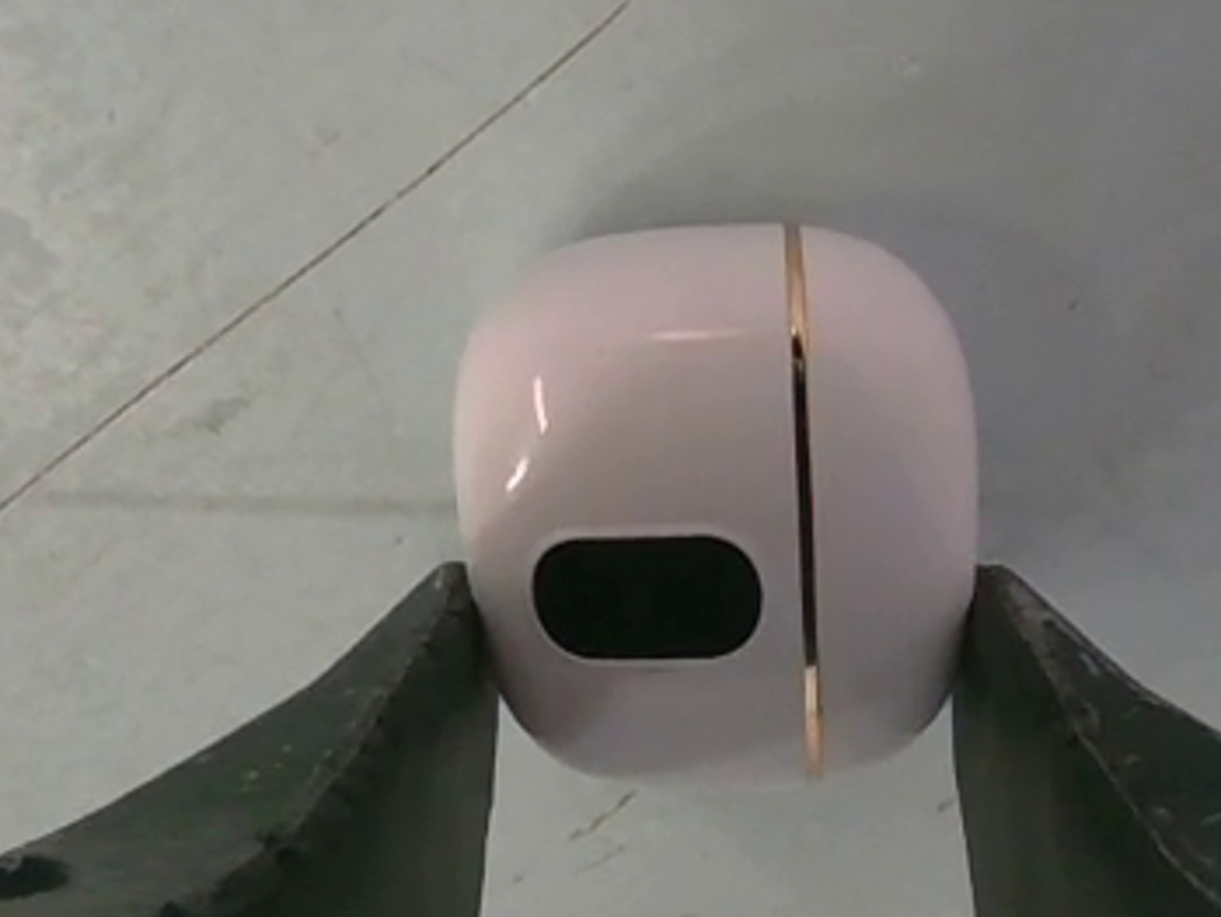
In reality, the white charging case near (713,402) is 43 millimetres wide.
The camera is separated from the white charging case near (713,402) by 118 millimetres.
